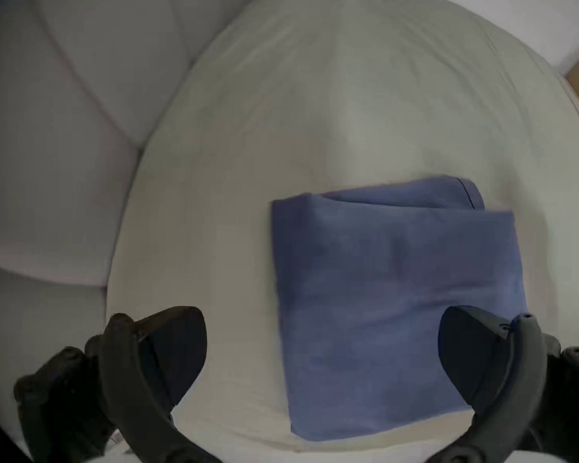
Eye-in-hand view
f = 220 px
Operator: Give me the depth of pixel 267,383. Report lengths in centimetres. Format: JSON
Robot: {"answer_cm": 16.0}
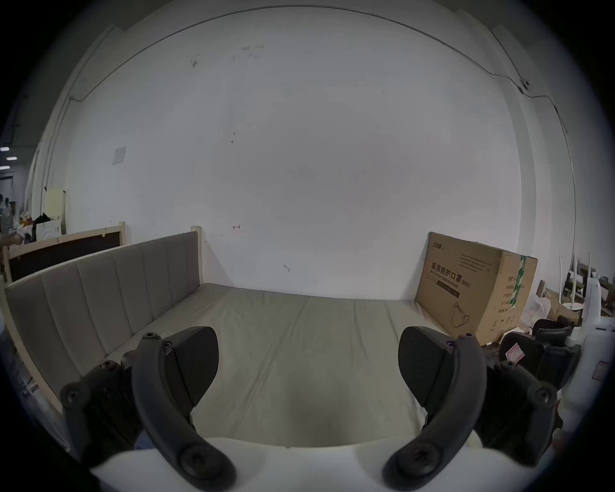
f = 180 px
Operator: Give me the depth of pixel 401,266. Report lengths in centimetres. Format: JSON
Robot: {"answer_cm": 109.6}
